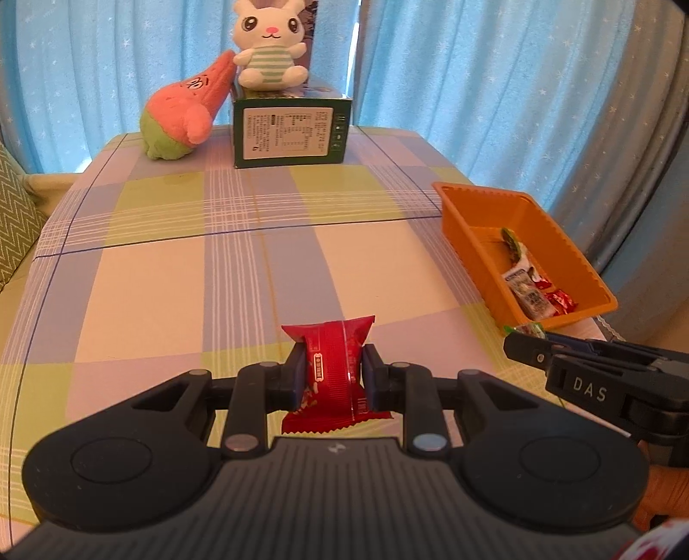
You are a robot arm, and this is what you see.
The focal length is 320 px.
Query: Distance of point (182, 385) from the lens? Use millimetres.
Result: about 85 mm
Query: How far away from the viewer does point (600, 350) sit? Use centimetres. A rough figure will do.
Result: about 16 cm
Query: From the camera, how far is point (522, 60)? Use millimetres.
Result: about 665 mm
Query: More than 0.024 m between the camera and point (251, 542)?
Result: yep
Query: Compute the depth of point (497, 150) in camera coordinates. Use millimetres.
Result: about 900 mm
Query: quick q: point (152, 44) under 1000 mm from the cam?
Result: yep
